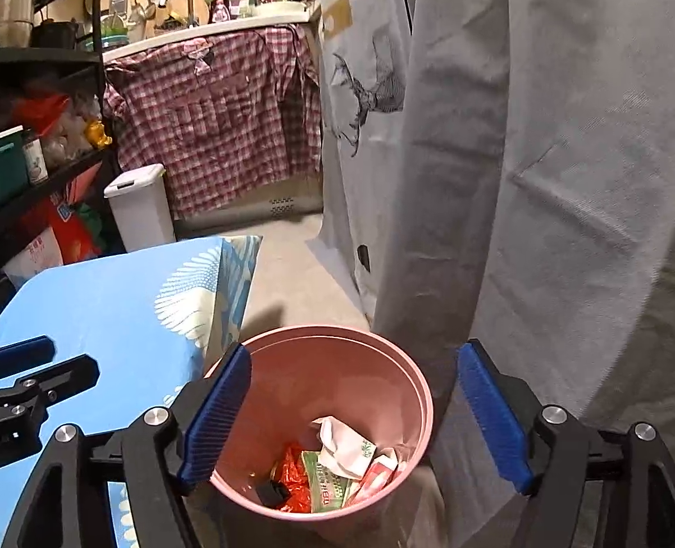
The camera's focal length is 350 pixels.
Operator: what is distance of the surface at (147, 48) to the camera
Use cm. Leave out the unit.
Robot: 92.0
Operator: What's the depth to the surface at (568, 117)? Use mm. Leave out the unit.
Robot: 163
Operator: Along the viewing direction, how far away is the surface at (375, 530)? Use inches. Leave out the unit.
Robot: 16.8
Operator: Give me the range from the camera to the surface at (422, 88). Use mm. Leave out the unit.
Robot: 286
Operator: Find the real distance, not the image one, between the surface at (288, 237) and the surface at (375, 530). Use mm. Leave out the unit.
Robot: 1054
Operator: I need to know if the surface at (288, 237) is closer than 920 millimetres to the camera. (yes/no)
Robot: no
